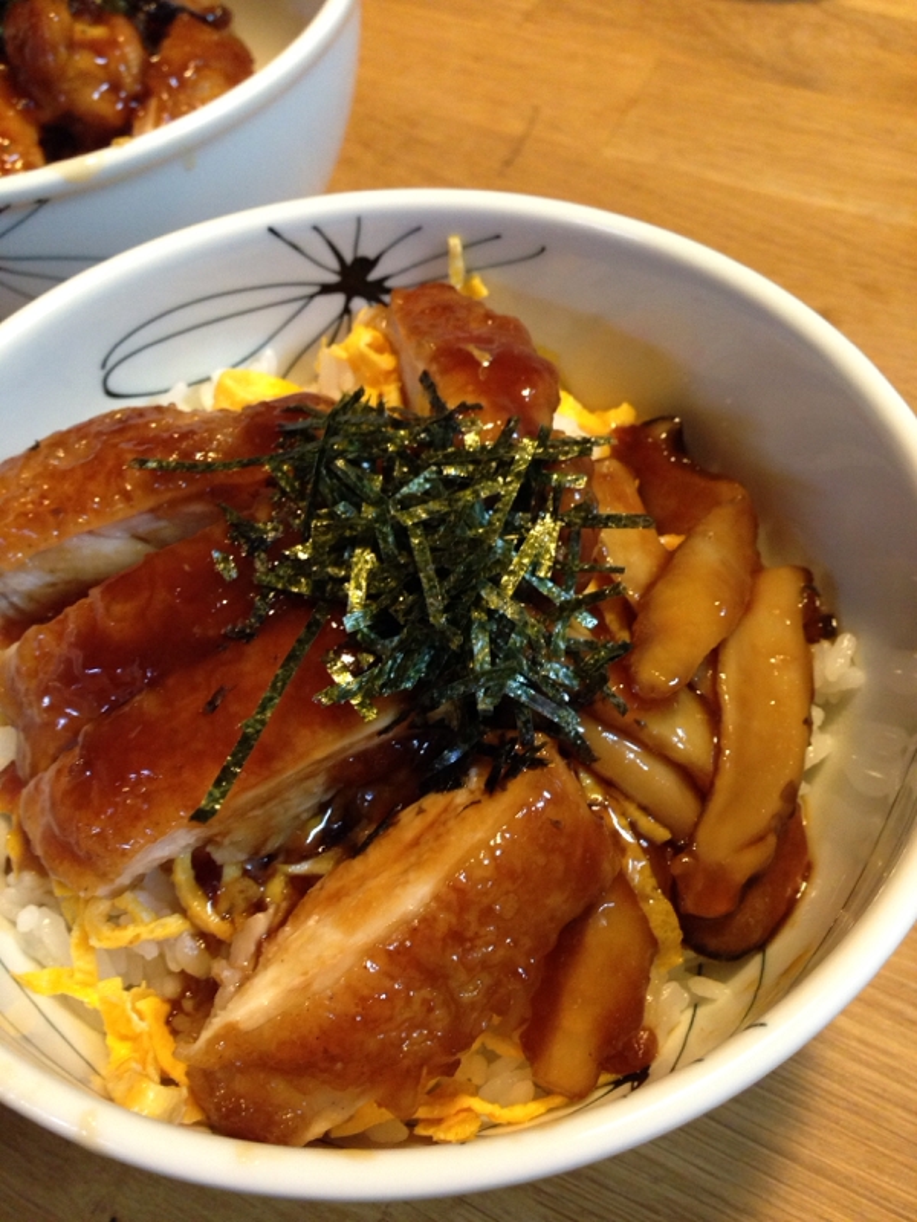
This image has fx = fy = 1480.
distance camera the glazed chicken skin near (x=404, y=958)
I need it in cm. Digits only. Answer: 18.4
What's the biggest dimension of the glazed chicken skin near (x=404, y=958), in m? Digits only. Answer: 0.062
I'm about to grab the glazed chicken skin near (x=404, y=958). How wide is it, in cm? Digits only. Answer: 2.7
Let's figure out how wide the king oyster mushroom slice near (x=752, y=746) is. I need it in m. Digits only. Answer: 0.012
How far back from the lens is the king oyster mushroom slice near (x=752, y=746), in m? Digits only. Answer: 0.213
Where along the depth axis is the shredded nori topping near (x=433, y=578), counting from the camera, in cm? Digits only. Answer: 20.0
